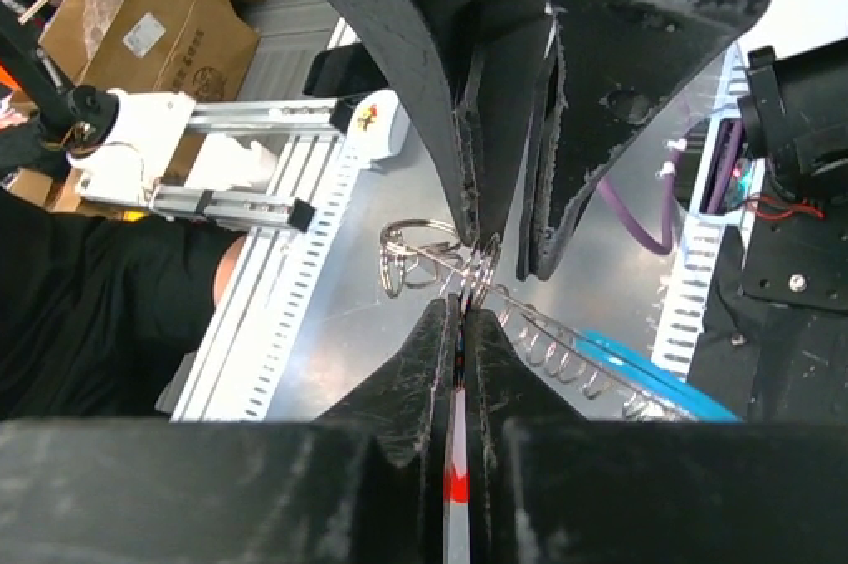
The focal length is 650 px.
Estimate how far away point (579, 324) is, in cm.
48.7
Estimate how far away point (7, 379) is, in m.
0.80
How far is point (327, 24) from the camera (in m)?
2.16
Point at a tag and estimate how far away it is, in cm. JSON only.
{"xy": [143, 37], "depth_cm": 196.7}
